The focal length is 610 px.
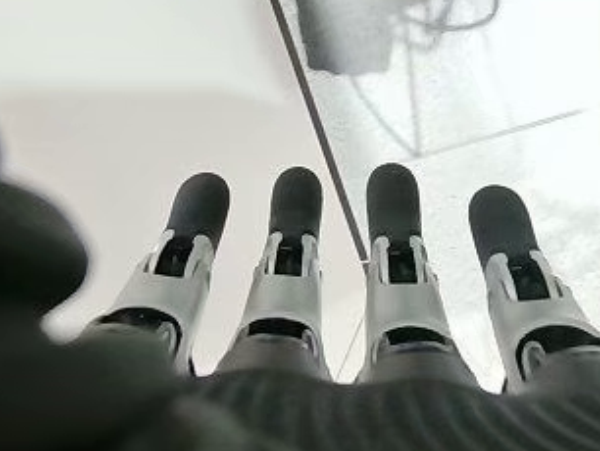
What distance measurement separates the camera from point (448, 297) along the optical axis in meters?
0.616

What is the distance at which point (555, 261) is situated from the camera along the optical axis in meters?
0.588

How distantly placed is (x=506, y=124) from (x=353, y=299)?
222 mm

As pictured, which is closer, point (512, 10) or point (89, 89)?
point (89, 89)

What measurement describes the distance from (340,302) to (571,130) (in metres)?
0.269

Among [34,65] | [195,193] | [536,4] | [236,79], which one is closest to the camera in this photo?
[195,193]

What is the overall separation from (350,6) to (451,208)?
0.217 m

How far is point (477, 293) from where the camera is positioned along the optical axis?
1.992ft

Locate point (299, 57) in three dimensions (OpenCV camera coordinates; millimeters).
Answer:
(-1, -153, 547)

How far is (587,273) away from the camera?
58.3cm

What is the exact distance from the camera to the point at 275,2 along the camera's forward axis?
527 mm

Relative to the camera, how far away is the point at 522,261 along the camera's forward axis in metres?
0.111

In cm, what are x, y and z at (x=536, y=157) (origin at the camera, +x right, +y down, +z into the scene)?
(21.7, -6.3, 56.5)

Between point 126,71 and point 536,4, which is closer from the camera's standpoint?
point 126,71

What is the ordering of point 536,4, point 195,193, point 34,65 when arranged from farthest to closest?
1. point 536,4
2. point 34,65
3. point 195,193

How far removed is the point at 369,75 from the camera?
22.89 inches

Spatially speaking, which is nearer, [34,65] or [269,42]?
[34,65]

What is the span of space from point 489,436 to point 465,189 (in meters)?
0.543

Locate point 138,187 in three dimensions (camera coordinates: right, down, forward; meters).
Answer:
(-0.073, -0.018, 0.280)

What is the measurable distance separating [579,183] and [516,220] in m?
0.490

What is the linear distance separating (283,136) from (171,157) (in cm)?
15.6

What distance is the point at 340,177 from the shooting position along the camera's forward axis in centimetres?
61.1

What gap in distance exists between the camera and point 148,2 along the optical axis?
0.330 meters
